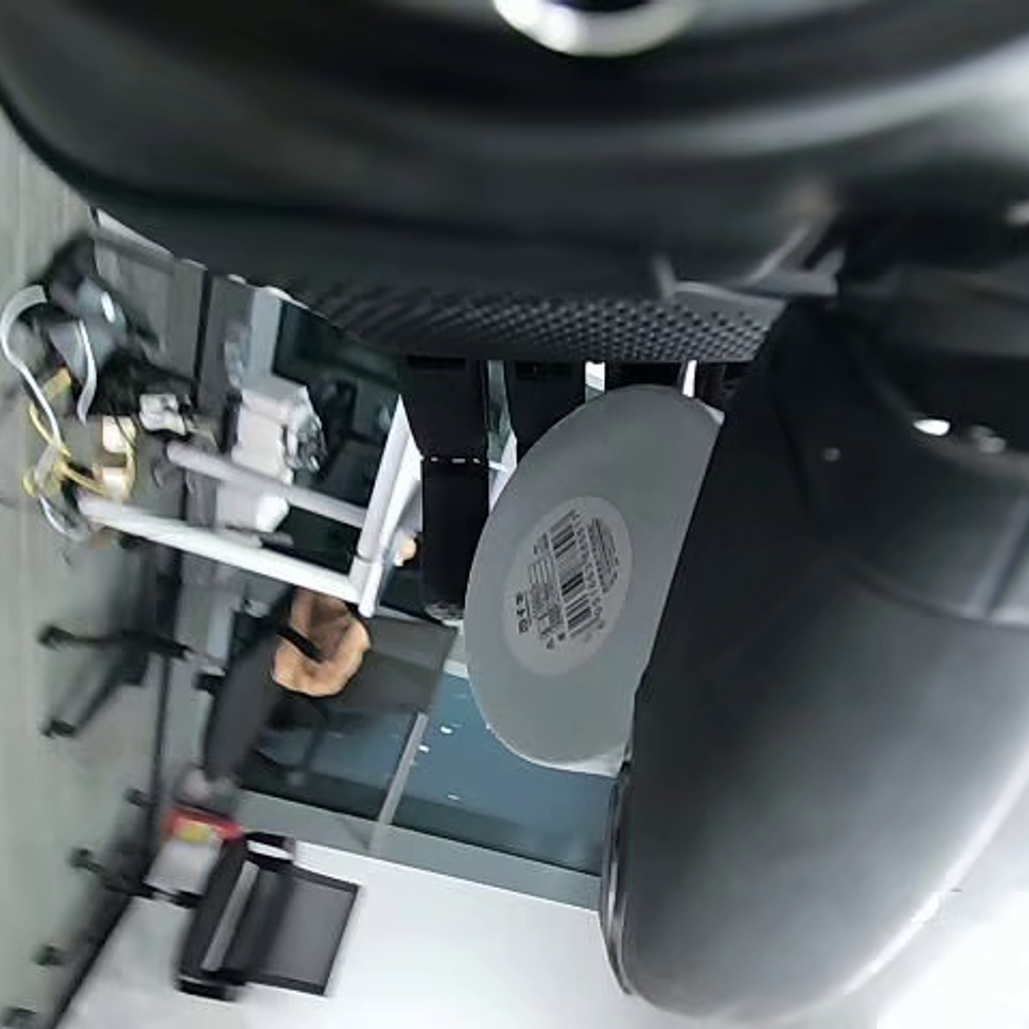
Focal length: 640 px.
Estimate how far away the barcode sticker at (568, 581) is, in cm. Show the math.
True span ≈ 2.9 cm
Edge pixels: (568, 502), (568, 667)
Span in the image = 667 - 502 = 165 px
Distance from the camera = focal length * true span / span in the image = 640 * 2.9 / 165 = 11.2 cm
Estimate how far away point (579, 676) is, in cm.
9.9
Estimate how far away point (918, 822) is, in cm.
5.4
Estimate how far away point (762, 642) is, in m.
0.052
